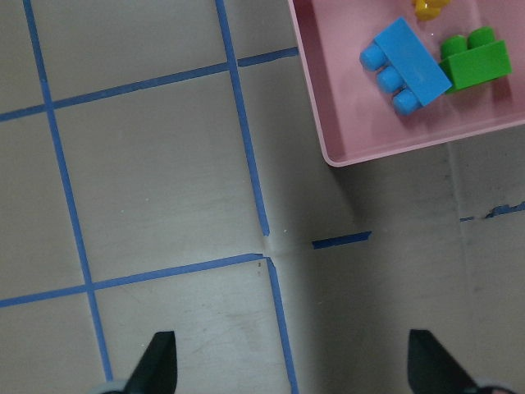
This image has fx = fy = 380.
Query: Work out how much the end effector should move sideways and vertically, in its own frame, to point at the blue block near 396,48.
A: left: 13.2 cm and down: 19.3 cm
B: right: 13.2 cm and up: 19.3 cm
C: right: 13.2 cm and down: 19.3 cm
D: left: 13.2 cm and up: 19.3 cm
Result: B
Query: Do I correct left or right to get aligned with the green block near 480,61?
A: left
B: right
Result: B
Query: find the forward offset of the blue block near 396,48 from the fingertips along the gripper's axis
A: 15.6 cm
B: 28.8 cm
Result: B
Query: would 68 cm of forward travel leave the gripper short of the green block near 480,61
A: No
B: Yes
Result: A
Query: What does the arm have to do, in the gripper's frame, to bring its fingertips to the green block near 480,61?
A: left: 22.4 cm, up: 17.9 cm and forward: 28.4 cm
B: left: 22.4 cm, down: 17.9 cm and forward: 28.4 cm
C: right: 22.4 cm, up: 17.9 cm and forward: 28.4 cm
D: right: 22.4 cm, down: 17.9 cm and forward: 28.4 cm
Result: C
